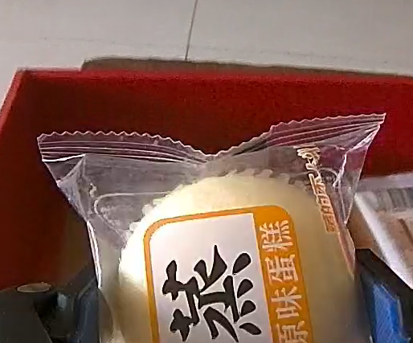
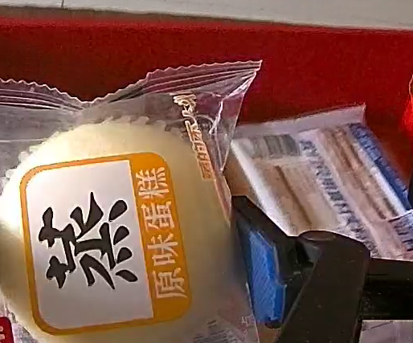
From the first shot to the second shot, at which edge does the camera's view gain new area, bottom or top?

bottom

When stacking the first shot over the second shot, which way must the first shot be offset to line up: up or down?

up

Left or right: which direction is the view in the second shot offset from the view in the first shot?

right

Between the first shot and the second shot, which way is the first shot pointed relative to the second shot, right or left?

left

